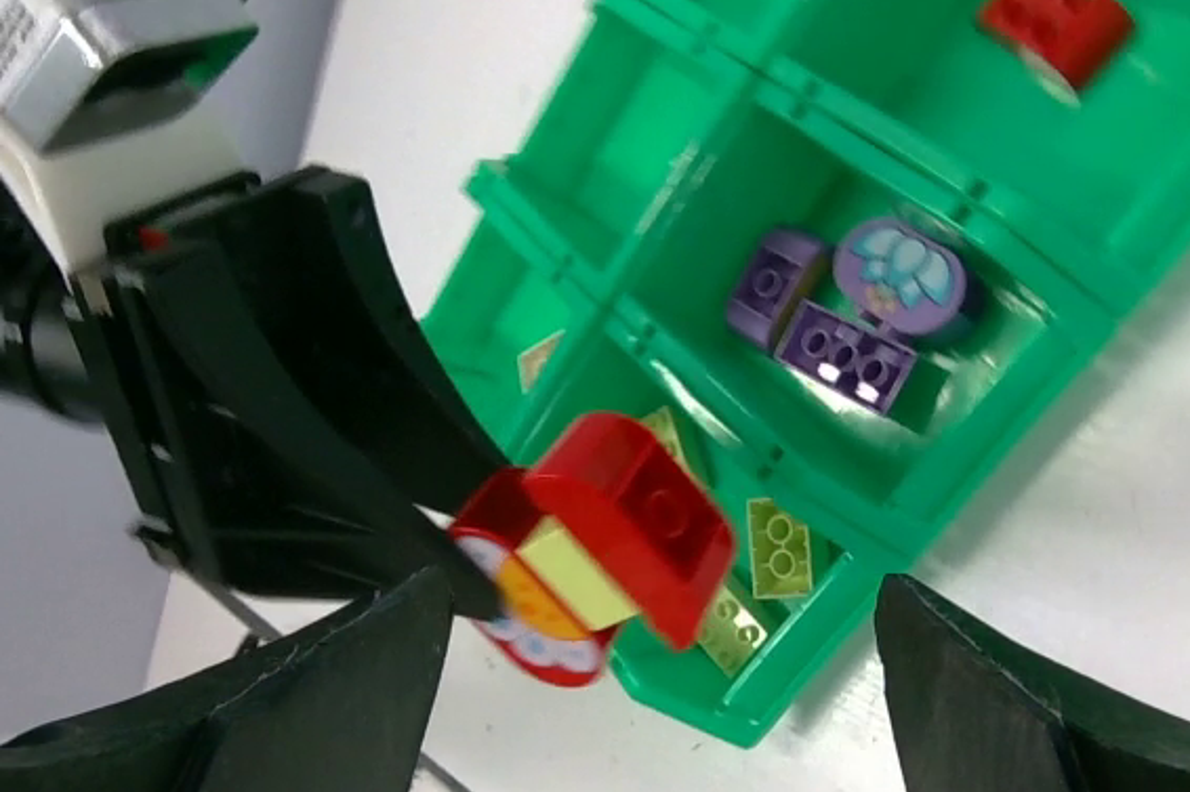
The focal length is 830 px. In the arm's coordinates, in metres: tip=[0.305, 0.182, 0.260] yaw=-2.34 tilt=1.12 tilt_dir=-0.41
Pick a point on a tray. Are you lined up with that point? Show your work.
Tray: pixel (924, 175)
Going straight down, the gripper lands at: (1032, 590)
Error right in the picture ≈ -0.009 m
Error up in the picture ≈ 0.153 m
Picture right, in the arm's axes = (cos(yaw), sin(yaw)) = (cos(-2.34), sin(-2.34)) = (-0.696, -0.718)
Picture up, in the arm's axes = (-sin(yaw), cos(yaw)) = (0.718, -0.696)
Move = error right × picture right + error up × picture up = -0.009 × (-0.696, -0.718) + 0.153 × (0.718, -0.696) = (0.116, -0.100) m
Goal = tip + move = (0.305, 0.182) + (0.116, -0.100) = (0.421, 0.082) m
Length of the move = √(0.116² + (-0.100)²) = 0.153 m
Lined up (within 0.02 m)? 0.153 ≥ 0.02, so no
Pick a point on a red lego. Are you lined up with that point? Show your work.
Red lego: pixel (1052, 17)
Going straight down, the gripper lands at: (1032, 590)
Error right in the picture ≈ 0.028 m
Error up in the picture ≈ 0.236 m
Picture right, in the arm's axes = (cos(yaw), sin(yaw)) = (cos(-2.34), sin(-2.34)) = (-0.696, -0.718)
Picture up, in the arm's axes = (-sin(yaw), cos(yaw)) = (0.718, -0.696)
Move = error right × picture right + error up × picture up = 0.028 × (-0.696, -0.718) + 0.236 × (0.718, -0.696) = (0.150, -0.184) m
Goal = tip + move = (0.305, 0.182) + (0.150, -0.184) = (0.455, -0.002) m
Length of the move = √(0.150² + (-0.184)²) = 0.237 m
Lined up (within 0.02 m)? 0.237 ≥ 0.02, so no
